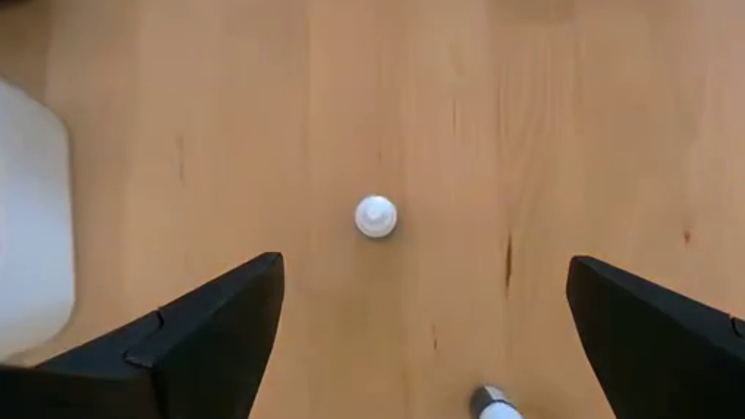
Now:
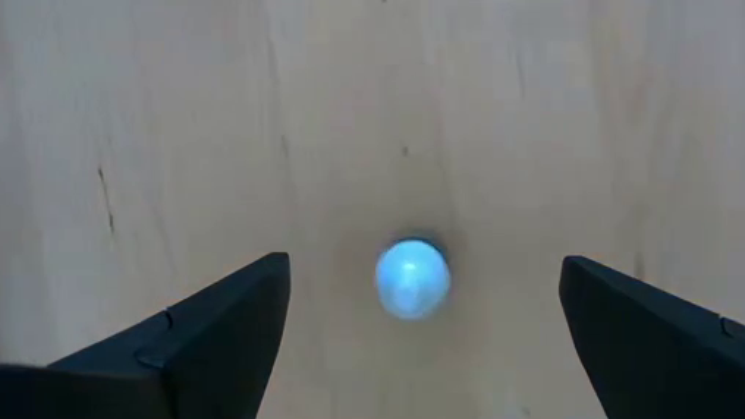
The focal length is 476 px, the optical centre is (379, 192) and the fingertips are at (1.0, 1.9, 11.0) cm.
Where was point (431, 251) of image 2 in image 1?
[390, 200]
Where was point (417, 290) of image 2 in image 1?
[381, 213]
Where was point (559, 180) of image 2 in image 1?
[469, 182]
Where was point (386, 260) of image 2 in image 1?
[364, 200]
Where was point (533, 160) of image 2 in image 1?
[455, 168]
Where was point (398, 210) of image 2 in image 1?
[370, 186]
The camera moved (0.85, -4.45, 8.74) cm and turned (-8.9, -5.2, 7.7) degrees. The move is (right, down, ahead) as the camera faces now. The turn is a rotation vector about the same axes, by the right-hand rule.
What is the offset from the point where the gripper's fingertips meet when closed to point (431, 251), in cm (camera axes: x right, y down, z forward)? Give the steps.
In image 1: (390, 200)
Lens distortion: small
Corrected for the turn = (390, 200) rotated by (8.9, 5.2, -7.7) degrees = (430, 121)
Disparity in y = 121 - 251 = -130 px
Pixels from centre = 121 - 192 = -71 px
Depth = (focal length · move down - pixels from centre · move ahead) / disparity = (476 · (-4.45) - (-71) · 8.74) / (-130) = (-2118.2 - (-620.54)) / (-130) = -1497.66 / (-130) = 11.5 cm
Right of the camera = (x - centre x) · depth / focal length = (431 - 379) · 11.5 / 476 = 1.3 cm
Down from the camera = (y - centre y) · depth / focal length = (251 - 192) · 11.5 / 476 = 1.4 cm
Offset = (right, down, depth) - fingertips = (1.3, 1.4, 11.5) - (1.0, 1.9, 11.0) = (0.3, -0.5, 0.5) cm
Would the fingertips close on that exact spot? maybe
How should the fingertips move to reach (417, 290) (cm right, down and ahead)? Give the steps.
In image 1: (381, 213)
Lens distortion: small
Corrected for the turn = (381, 213) rotated by (8.9, 5.2, -7.7) degrees = (422, 136)
Disparity in y = 136 - 290 = -154 px
Pixels from centre = 136 - 192 = -56 px
Depth = (focal length · move down - pixels from centre · move ahead) / disparity = (476 · (-4.45) - (-56) · 8.74) / (-154) = (-2118.2 - (-489.44)) / (-154) = -1628.76 / (-154) = 10.6 cm
Right of the camera = (x - centre x) · depth / focal length = (417 - 379) · 10.6 / 476 = 0.8 cm
Down from the camera = (y - centre y) · depth / focal length = (290 - 192) · 10.6 / 476 = 2.2 cm
Offset = (right, down, depth) - fingertips = (0.8, 2.2, 10.6) - (1.0, 1.9, 11.0) = (-0.2, 0.3, -0.4) cm
Would the fingertips close on that exact spot? yes
